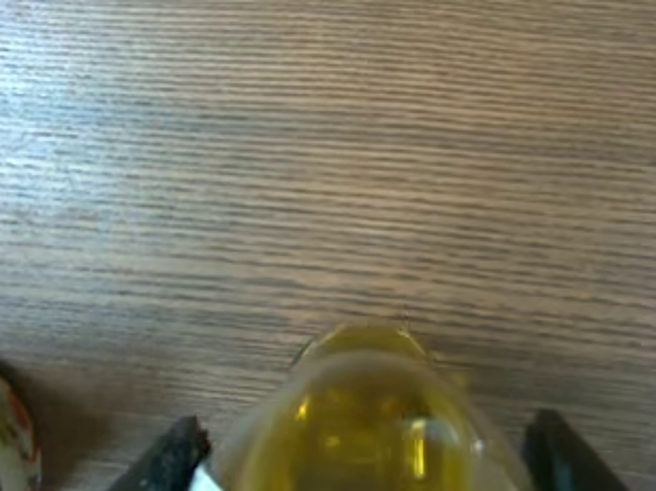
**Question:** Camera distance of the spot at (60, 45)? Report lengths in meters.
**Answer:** 0.208m

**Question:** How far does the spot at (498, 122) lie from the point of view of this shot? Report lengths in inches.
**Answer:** 7.6in

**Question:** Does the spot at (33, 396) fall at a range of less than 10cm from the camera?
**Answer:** nope

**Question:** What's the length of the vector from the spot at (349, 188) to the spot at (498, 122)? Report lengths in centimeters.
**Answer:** 4.6cm

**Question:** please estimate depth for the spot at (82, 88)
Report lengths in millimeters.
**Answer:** 207mm

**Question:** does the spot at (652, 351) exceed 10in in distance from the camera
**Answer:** nope

